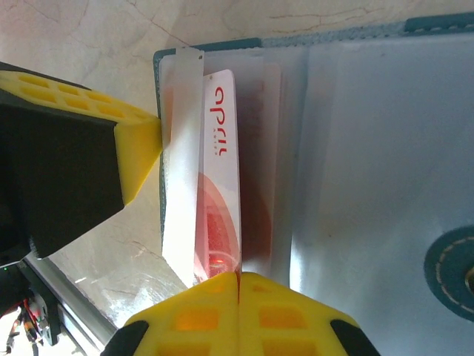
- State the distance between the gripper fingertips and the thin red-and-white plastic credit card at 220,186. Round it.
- 3 cm
